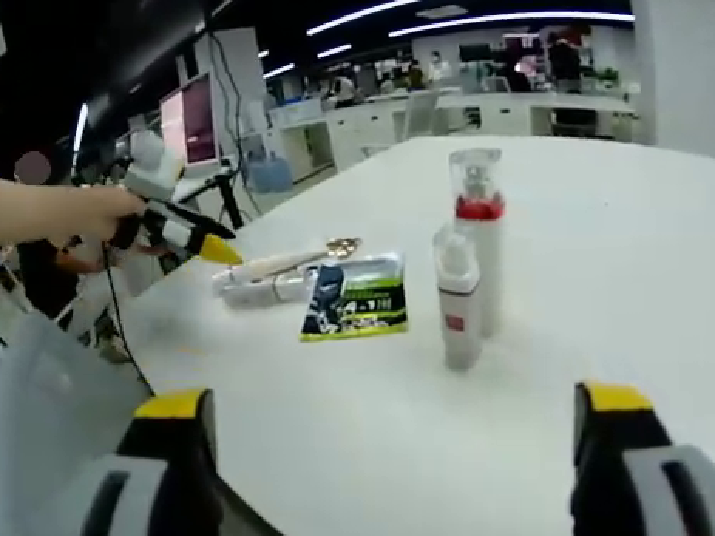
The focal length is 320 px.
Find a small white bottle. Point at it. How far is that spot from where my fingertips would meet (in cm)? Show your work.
Where the fingertips would meet: at (420, 377), depth ≈ 12.8 cm
Small white bottle: at (456, 266), depth ≈ 22.2 cm
Forward = object depth − fingertip depth = 22.2 − 12.8 = 9.4 cm
Right of the fingertips ≈ 3.2 cm
Down from the fingertips ≈ -4.1 cm
Distance = √(forward² + right² + down²) = √(9.4² + 3.2² + (-4.1)²) = 10.7 cm
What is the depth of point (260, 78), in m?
4.37
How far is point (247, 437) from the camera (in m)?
0.22
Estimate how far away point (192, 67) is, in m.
0.62
